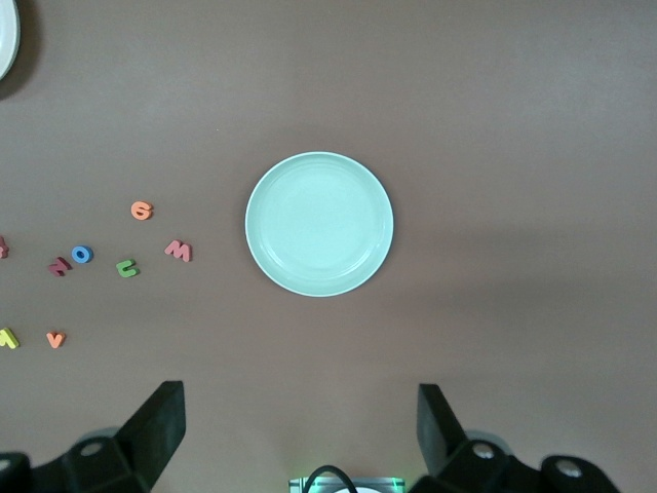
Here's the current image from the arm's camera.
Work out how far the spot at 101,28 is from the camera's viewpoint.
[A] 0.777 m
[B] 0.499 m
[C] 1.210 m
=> [B] 0.499 m
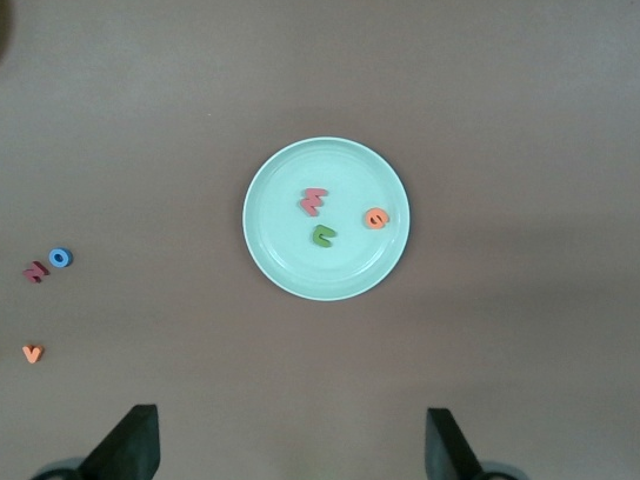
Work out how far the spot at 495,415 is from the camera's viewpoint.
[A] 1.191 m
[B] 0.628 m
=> [B] 0.628 m
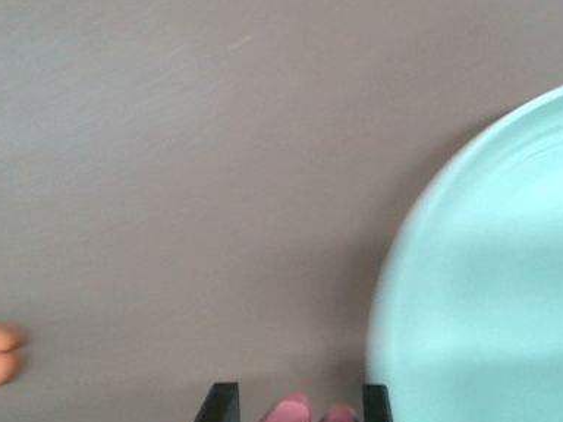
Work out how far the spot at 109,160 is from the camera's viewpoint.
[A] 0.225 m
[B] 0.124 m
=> [A] 0.225 m
